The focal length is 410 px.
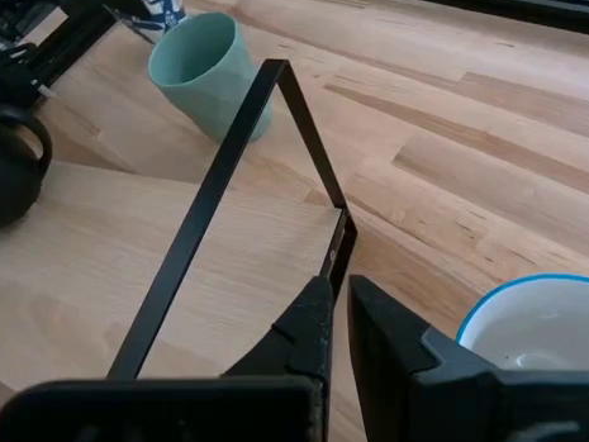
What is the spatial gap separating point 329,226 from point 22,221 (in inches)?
12.26

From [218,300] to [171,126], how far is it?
0.841 ft

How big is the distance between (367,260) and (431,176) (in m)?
0.09

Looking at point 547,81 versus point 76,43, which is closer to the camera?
point 547,81

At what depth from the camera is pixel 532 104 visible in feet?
1.08

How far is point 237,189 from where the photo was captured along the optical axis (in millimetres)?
392

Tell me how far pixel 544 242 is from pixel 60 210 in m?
0.41

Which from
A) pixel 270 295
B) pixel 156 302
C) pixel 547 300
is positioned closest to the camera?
pixel 156 302

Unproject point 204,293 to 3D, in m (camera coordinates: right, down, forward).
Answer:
(-0.064, 0.052, 0.296)

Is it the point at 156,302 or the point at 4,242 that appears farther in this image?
the point at 4,242

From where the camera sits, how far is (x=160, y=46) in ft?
1.22

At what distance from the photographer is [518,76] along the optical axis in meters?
0.34

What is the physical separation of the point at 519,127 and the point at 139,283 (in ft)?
1.06

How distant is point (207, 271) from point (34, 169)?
0.737 feet

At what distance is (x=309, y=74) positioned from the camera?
1.414ft

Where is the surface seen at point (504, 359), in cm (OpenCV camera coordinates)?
(12.7, 8.4, 24.6)

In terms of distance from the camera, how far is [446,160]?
0.33m

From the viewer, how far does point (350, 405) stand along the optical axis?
0.881 ft

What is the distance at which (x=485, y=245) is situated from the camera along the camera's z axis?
29.0cm

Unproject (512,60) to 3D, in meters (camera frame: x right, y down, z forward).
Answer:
(0.190, -0.140, 0.354)

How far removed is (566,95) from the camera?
32.2 centimetres

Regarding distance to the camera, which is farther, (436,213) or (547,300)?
(436,213)

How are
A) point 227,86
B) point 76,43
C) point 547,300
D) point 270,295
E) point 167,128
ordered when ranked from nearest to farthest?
1. point 547,300
2. point 270,295
3. point 227,86
4. point 167,128
5. point 76,43
